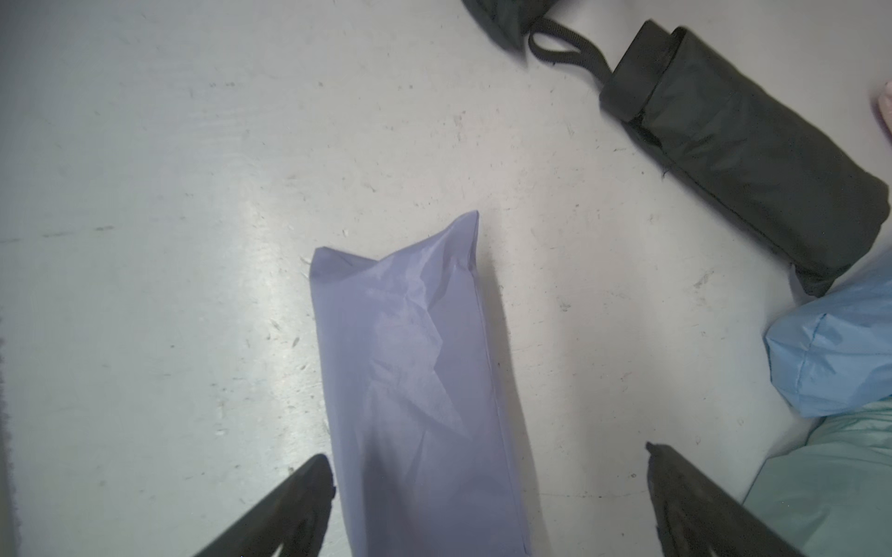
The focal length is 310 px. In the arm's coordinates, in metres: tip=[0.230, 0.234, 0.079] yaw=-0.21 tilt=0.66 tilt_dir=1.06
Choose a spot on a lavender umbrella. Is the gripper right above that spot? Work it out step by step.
Lavender umbrella: at (410, 376)
Spot straight below the gripper: (449, 441)
Error right in the image ≈ -0.016 m
Error up in the image ≈ 0.022 m
Image right, in the arm's axes = (cos(yaw), sin(yaw)) = (cos(-0.21), sin(-0.21)) = (0.978, -0.208)
Image up, in the arm's axes = (-sin(yaw), cos(yaw)) = (0.208, 0.978)
Move = error right × image right + error up × image up = -0.016 × (0.978, -0.208) + 0.022 × (0.208, 0.978) = (-0.011, 0.025) m
Goal = tip + move = (0.230, 0.234) + (-0.011, 0.025) = (0.219, 0.259) m
Length of the move = √((-0.011)² + 0.025²) = 0.027 m
Lined up (within 0.02 m)? 0.027 ≥ 0.02, so no
